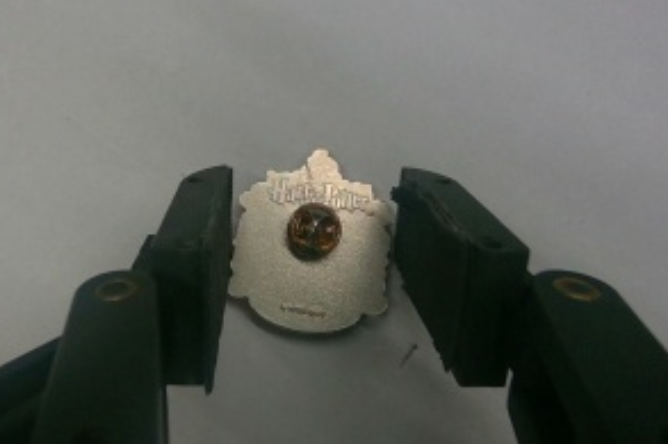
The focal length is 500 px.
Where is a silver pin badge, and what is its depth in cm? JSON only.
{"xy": [311, 285], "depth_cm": 9.2}
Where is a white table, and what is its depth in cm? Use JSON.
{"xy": [17, 51], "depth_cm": 12.9}
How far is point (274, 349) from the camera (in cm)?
10.5
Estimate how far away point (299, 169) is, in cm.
10.1
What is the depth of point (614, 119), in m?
0.120
